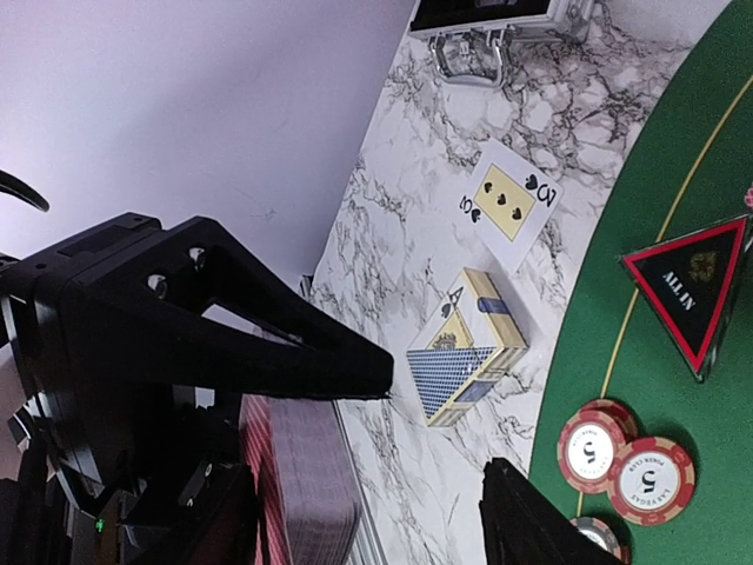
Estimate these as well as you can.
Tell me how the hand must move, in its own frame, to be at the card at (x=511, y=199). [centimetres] For the tool tip to get to the card at (x=511, y=199), move it 9.3 cm right, 2.6 cm up and 18.3 cm forward.
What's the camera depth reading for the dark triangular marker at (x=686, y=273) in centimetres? The z-distance from the camera to the dark triangular marker at (x=686, y=273) is 12.6 cm.
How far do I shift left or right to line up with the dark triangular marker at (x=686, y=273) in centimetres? The off-center distance of the dark triangular marker at (x=686, y=273) from the gripper centerline is 12.6 cm right.
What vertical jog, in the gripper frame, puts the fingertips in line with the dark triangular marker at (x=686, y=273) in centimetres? The up/down move of the end effector in its own frame that lines it up with the dark triangular marker at (x=686, y=273) is 3.4 cm up.
